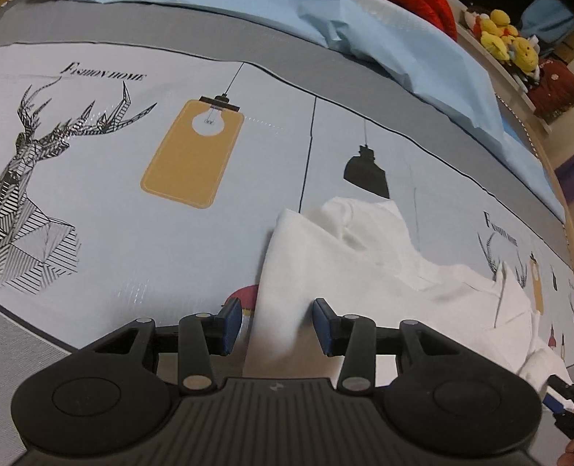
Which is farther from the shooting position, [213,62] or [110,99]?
[213,62]

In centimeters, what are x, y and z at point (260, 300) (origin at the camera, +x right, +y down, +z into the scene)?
(-1.6, 4.2, 16.4)

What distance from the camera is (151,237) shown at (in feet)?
0.57

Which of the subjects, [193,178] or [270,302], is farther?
[193,178]

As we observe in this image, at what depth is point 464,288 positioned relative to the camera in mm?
264

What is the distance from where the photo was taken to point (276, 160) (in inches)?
9.43

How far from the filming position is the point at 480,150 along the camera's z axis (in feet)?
1.46

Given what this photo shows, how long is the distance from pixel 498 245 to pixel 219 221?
409mm

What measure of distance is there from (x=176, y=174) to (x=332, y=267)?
0.14 meters

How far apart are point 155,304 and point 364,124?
0.30 m

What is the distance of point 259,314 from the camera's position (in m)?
0.16

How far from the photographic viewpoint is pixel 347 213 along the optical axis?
202 mm

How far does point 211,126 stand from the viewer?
231 mm

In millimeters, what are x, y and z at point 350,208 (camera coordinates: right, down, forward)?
(48, -19, 204)

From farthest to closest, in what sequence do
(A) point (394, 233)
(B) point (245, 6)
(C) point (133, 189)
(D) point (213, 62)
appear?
(B) point (245, 6) > (D) point (213, 62) > (A) point (394, 233) > (C) point (133, 189)

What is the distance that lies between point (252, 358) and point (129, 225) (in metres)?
0.12

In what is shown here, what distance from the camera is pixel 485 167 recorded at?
42.1 cm

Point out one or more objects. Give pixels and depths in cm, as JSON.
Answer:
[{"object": "printed bedsheet", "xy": [140, 220], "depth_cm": 17.6}, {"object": "small white garment", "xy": [362, 265], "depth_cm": 19.2}, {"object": "crumpled light blue sheet", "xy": [413, 42], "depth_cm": 37.7}]
